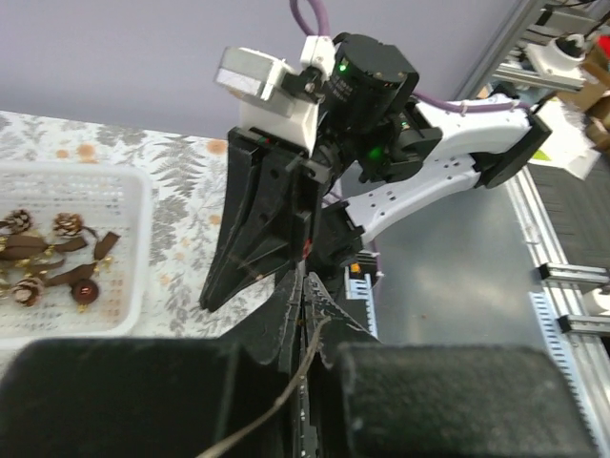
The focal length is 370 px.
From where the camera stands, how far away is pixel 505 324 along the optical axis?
67.9 cm

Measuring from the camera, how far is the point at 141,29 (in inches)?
24.08

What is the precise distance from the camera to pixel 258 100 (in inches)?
8.79

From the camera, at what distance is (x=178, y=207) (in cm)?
66.4

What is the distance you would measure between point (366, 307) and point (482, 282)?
0.255 metres

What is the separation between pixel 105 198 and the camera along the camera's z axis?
0.604 meters

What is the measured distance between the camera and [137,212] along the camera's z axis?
574 mm

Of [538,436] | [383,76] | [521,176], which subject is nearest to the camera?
[538,436]

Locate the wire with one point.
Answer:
(281, 402)

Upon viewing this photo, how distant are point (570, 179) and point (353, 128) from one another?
2.588 metres

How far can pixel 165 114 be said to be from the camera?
0.757 m

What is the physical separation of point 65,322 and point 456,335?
2.032 feet

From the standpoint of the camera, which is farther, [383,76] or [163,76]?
[163,76]

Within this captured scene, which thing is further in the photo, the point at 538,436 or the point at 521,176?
the point at 521,176

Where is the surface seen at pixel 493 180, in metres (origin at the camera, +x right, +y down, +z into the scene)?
(0.270, -0.075, 0.533)

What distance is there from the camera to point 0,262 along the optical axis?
511mm

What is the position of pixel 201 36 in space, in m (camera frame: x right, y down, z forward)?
(-0.178, -0.333, 0.627)

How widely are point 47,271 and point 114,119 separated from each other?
0.364 meters
